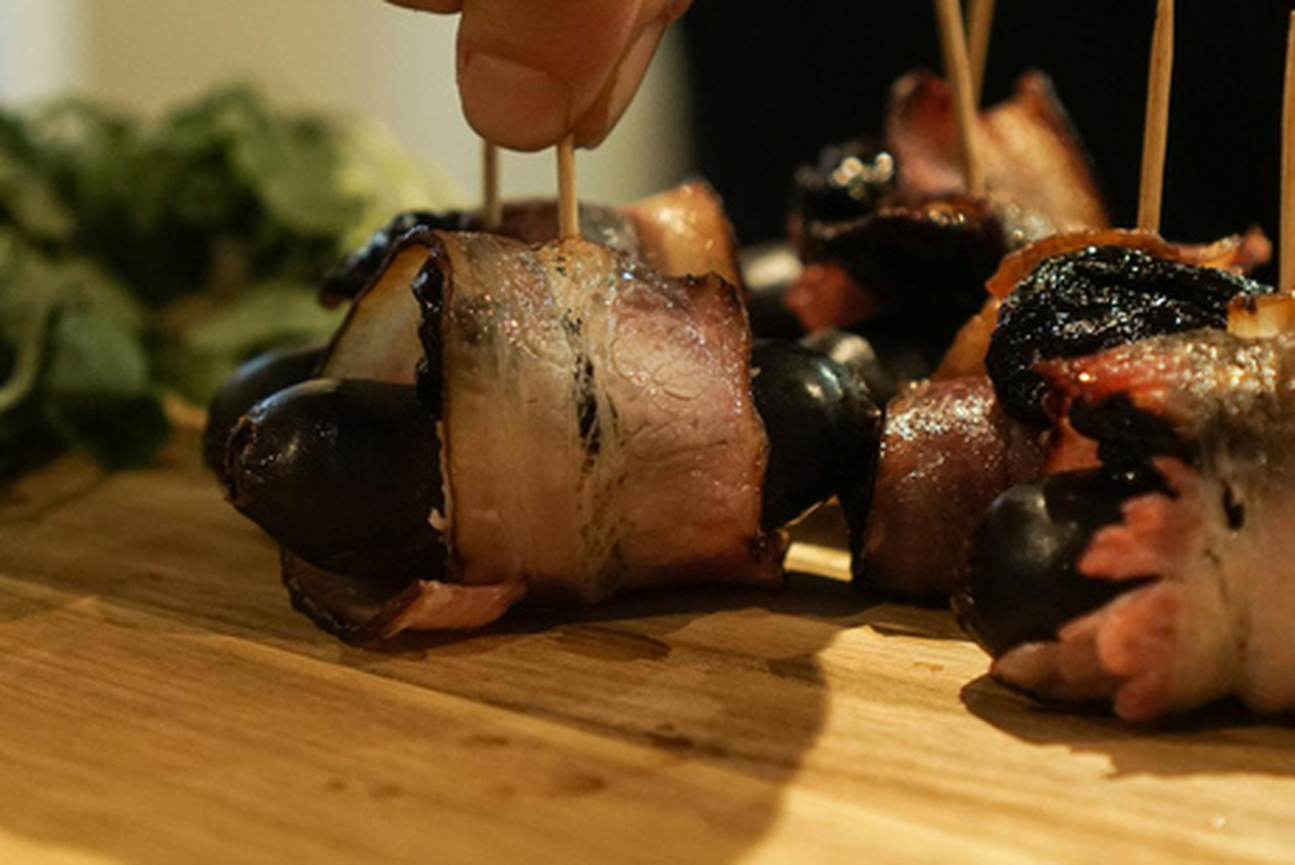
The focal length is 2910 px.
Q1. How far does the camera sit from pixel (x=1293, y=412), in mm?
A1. Roughly 251 millimetres from the viewpoint.

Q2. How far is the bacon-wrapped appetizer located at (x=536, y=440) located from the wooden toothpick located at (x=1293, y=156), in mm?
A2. About 77 millimetres apart.

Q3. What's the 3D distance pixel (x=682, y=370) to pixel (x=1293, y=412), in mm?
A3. 58 millimetres or so.

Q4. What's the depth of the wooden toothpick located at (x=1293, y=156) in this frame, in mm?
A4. 275 millimetres from the camera.

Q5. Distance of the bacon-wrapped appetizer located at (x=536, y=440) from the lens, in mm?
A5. Somewhere near 272 millimetres.

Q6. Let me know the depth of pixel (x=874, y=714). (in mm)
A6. Depth: 264 millimetres.

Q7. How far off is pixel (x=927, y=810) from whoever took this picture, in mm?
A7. It's about 246 millimetres away.

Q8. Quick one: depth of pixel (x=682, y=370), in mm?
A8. About 277 millimetres.

